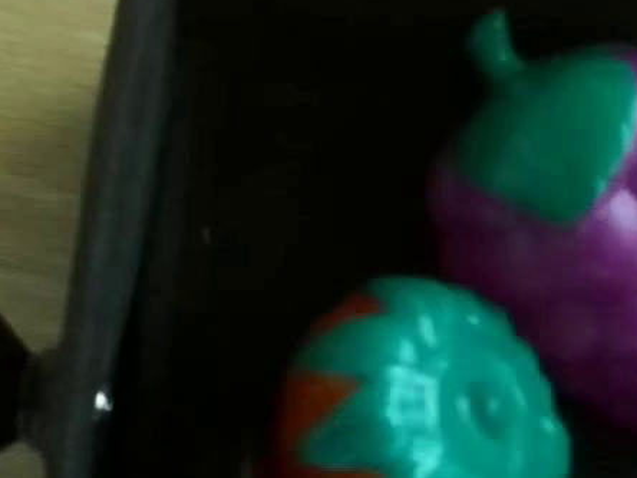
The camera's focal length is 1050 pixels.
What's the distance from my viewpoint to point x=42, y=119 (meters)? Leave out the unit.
0.194
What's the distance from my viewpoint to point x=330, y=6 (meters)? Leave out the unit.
0.163
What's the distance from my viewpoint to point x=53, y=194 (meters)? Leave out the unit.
0.192
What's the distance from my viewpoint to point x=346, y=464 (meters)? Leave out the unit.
0.135
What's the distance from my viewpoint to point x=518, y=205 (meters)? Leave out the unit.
0.153
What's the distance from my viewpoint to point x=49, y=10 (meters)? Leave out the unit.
0.197
